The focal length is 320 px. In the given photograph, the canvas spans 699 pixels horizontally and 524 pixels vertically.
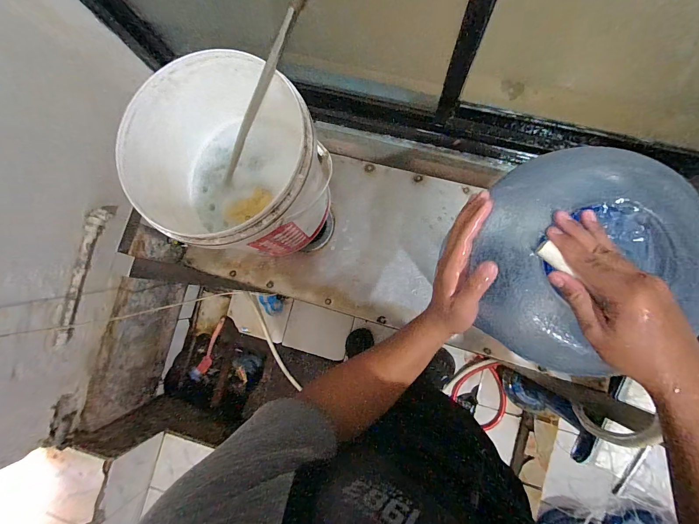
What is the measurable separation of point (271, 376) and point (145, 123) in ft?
3.764

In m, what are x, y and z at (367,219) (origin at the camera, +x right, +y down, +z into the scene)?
(0.043, -0.099, 0.764)

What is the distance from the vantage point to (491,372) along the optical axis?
1340mm

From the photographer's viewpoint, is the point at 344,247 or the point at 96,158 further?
the point at 96,158

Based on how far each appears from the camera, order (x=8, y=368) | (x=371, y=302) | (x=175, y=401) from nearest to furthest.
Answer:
(x=371, y=302) → (x=8, y=368) → (x=175, y=401)

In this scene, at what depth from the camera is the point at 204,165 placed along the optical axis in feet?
2.224

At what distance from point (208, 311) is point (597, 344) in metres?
1.532

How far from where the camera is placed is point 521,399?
1.282 m

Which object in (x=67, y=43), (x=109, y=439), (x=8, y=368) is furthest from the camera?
(x=109, y=439)

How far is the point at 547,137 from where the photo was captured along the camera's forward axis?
683 mm

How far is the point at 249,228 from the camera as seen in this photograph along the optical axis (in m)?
0.478

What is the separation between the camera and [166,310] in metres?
1.287

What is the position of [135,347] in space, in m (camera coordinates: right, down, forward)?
(-0.767, 0.307, 1.155)

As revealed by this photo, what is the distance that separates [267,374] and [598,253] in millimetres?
1364

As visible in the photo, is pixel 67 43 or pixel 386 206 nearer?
pixel 386 206

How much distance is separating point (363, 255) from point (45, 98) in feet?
3.199

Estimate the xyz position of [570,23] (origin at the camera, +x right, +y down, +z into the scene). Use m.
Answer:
(0.540, -0.582, 0.788)

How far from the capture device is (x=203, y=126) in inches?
25.08

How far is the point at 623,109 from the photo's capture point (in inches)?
31.41

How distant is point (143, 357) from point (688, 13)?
5.834 feet

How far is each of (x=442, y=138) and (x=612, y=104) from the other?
1.524ft

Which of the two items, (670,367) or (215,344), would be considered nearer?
(670,367)

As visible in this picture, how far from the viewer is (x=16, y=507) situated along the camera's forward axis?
932mm
